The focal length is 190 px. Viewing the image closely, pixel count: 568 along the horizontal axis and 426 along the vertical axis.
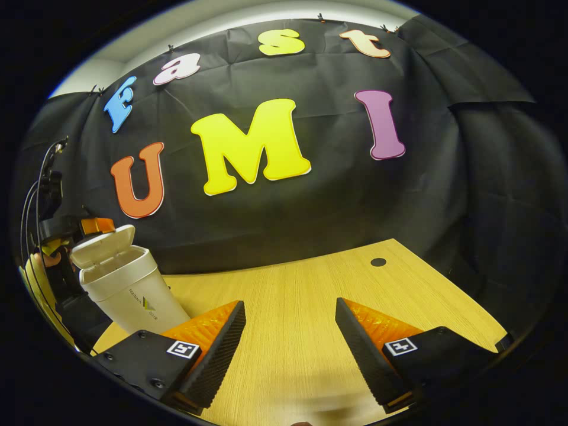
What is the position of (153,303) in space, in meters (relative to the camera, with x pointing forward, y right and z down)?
(0.297, -0.289, 0.218)

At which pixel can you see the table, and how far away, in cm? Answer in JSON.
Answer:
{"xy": [319, 307], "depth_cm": 43.5}

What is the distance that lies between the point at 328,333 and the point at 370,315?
0.33 m

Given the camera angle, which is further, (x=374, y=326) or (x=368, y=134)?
(x=368, y=134)

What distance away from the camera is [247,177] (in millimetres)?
604

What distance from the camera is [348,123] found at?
0.57 m

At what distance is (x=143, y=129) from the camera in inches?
22.54

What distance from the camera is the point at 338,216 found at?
0.66 meters

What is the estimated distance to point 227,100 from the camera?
556mm

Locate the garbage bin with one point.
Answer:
[128,290]

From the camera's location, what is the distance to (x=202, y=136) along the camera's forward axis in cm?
57.4

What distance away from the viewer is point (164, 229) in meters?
0.65

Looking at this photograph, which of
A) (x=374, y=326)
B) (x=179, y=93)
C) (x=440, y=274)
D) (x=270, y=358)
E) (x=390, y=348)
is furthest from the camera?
(x=179, y=93)

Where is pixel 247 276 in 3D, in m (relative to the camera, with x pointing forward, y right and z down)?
(0.660, -0.137, 0.264)

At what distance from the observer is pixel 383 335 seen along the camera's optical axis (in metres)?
0.07

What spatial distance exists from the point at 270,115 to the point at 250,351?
0.76 metres

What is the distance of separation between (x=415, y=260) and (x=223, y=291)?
683 millimetres

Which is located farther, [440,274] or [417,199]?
[417,199]

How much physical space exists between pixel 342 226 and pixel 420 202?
1.251 feet
